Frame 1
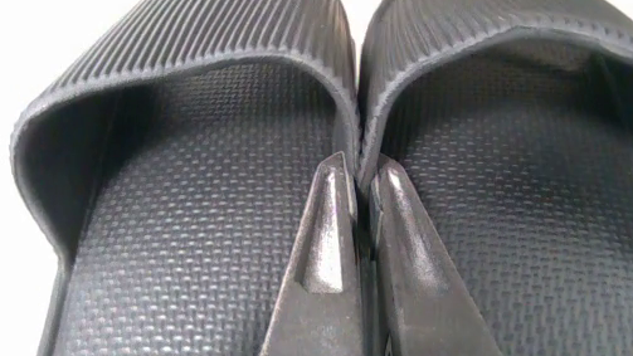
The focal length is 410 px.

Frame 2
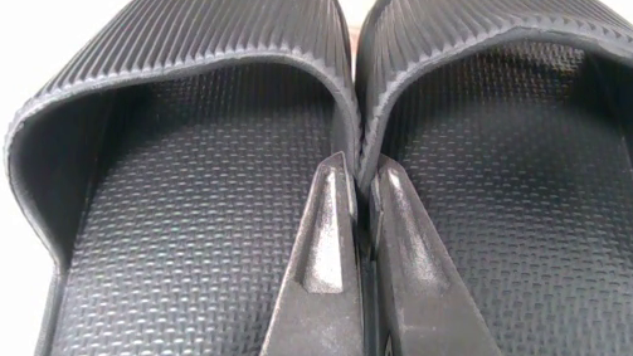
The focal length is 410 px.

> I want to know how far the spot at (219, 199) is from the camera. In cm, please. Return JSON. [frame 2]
{"estimate_cm": 14.9}
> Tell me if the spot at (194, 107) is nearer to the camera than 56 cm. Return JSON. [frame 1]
{"estimate": true}
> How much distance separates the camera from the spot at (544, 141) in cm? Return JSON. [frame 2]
{"estimate_cm": 15.3}
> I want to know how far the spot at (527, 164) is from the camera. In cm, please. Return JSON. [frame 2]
{"estimate_cm": 14.9}
